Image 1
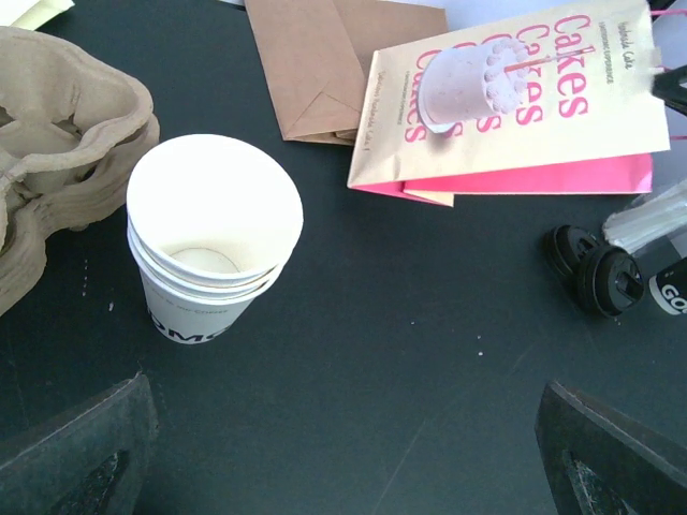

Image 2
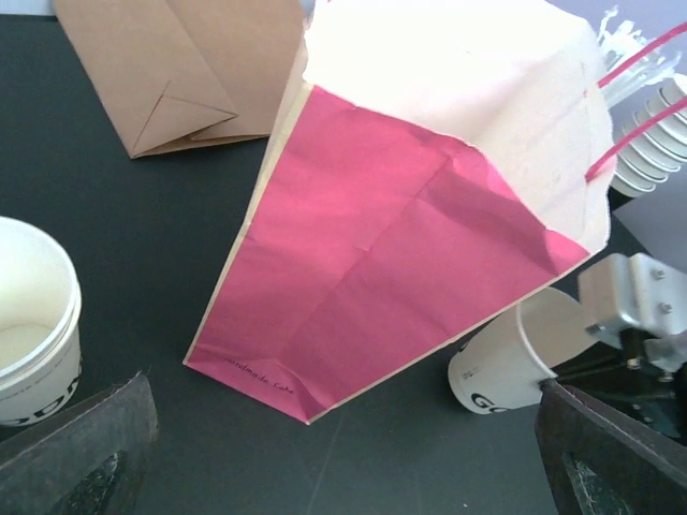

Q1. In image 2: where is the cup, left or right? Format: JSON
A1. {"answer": "right"}

